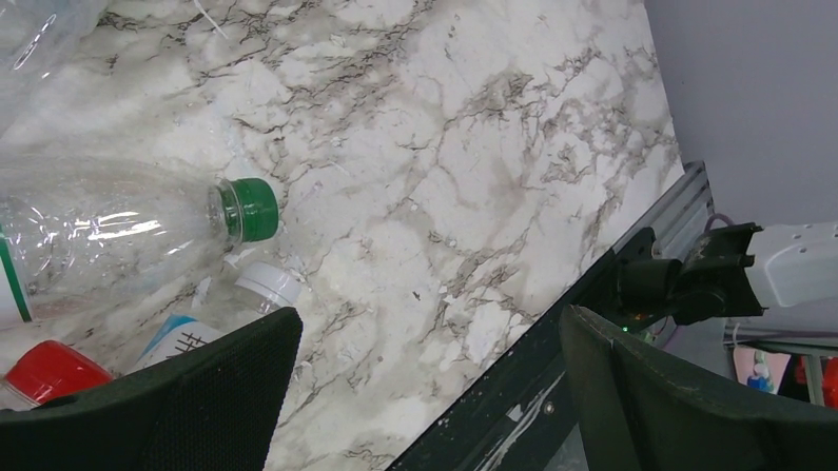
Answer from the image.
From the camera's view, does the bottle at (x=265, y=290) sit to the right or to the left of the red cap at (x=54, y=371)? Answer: Right
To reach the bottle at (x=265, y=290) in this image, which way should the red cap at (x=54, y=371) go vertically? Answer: Up
